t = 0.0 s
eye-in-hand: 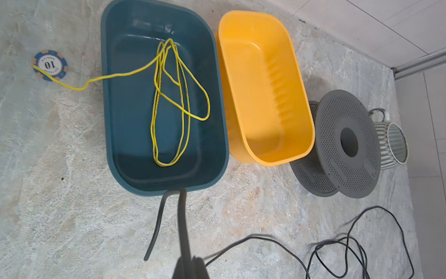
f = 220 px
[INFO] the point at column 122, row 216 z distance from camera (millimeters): 286
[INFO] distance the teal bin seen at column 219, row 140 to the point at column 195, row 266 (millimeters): 250
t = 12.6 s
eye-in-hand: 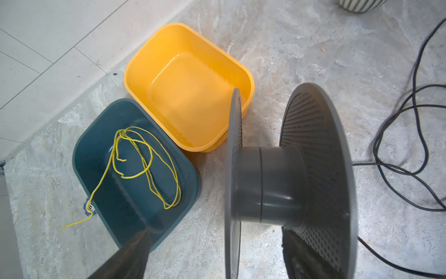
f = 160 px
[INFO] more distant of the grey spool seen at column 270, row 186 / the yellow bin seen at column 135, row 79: yellow bin
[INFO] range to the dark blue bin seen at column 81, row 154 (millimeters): 302
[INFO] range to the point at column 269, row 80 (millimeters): 311
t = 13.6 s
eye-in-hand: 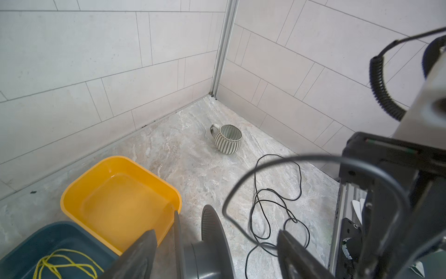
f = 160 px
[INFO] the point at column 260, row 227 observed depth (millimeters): 456
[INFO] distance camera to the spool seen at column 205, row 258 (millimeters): 260
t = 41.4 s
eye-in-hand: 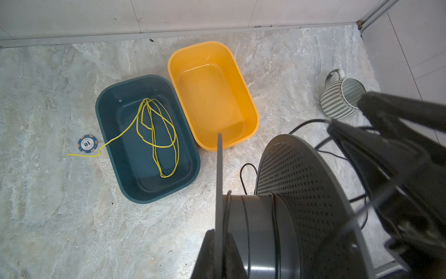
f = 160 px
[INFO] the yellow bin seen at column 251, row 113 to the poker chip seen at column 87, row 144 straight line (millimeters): 392
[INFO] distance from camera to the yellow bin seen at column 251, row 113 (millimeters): 390
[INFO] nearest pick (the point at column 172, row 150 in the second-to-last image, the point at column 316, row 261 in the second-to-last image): point at column 316, row 261 in the second-to-last image
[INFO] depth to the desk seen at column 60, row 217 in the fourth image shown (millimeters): 331
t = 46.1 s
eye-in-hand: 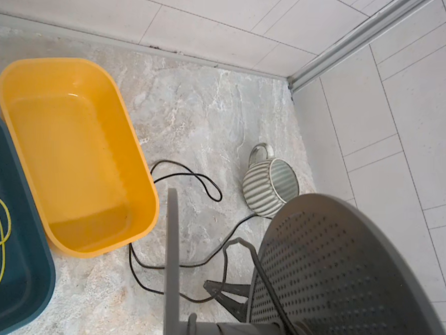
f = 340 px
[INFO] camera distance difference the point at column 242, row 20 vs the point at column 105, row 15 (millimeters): 137
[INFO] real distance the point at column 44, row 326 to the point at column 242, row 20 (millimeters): 610
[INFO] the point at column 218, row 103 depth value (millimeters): 720
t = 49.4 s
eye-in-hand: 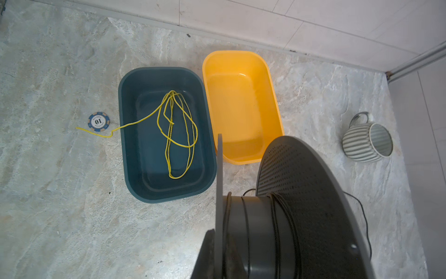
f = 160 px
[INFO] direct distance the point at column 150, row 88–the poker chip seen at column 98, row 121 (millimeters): 126
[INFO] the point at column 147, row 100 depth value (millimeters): 356
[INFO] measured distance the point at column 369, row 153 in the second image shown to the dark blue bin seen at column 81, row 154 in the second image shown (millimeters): 511
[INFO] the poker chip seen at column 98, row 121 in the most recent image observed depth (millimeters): 329
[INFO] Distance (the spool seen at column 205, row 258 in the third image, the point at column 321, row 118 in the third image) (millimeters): 655
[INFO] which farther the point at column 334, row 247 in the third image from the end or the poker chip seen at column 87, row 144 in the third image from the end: poker chip seen at column 87, row 144 in the third image from the end
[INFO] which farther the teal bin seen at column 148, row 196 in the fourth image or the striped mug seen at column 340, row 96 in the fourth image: striped mug
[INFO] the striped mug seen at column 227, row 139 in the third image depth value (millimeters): 539
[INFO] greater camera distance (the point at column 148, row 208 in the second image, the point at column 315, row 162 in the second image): point at column 148, row 208 in the second image
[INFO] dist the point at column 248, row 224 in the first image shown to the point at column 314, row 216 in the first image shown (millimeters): 169
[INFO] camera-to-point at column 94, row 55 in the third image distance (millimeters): 377
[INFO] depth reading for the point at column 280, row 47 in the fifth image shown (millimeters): 835
